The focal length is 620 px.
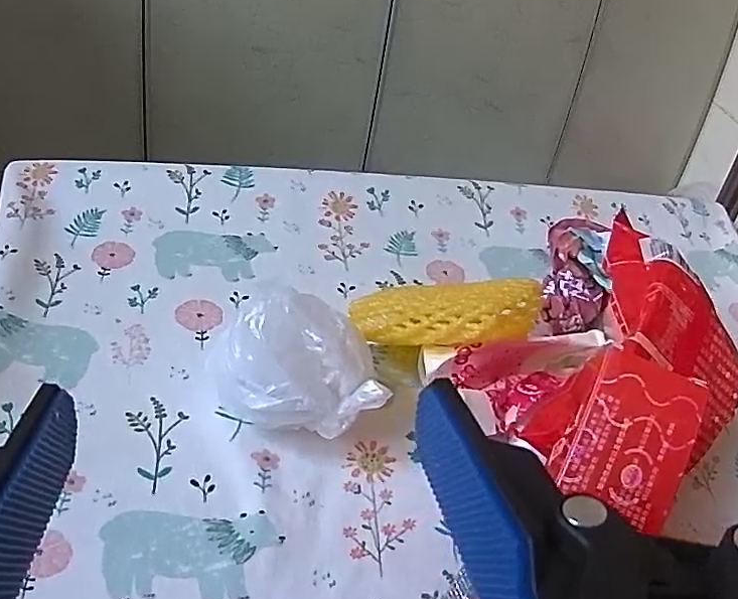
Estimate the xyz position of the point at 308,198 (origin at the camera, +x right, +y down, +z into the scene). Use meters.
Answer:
(-0.035, -0.059, 0.359)

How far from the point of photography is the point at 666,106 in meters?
1.155

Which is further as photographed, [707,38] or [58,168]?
[707,38]

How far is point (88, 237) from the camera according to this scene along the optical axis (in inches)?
12.09

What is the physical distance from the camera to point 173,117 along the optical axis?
0.978 m

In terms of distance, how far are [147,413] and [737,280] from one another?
0.396 metres

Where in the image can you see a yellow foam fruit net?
[442,309]

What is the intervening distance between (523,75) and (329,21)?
37.3 centimetres

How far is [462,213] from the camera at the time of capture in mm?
380

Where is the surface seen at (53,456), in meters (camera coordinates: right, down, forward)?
(-0.053, 0.029, 0.095)

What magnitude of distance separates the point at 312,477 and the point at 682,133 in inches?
50.45

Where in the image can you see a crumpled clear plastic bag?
(290, 366)

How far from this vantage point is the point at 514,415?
0.250 m

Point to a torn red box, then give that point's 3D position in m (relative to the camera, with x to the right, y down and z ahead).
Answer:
[646,386], at (0.089, 0.029, 0.182)

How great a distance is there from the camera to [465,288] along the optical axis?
0.264 meters

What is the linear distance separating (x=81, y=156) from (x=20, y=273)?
82.8 centimetres

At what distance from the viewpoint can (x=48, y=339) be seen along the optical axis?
0.832ft

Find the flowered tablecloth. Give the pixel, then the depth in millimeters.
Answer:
(175, 516), 213 millimeters

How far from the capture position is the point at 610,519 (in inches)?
3.18

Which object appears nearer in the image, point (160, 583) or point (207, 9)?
point (160, 583)

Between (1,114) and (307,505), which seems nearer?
(307,505)
